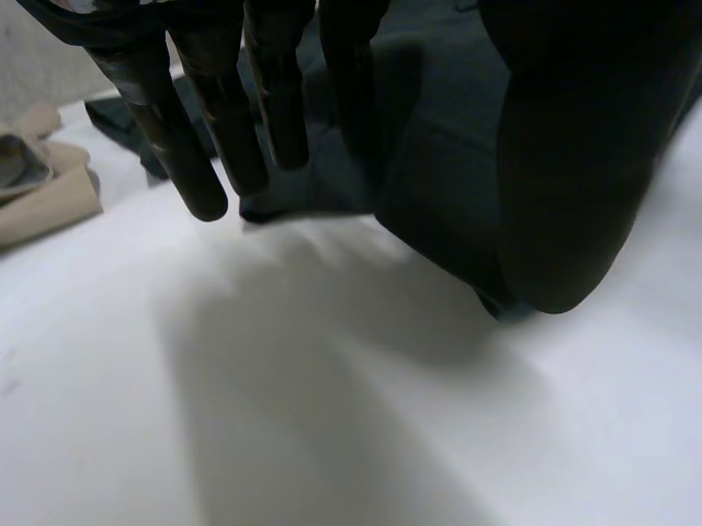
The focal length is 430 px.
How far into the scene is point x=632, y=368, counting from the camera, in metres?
Roughly 0.151 metres.

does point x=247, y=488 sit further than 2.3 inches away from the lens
Yes.

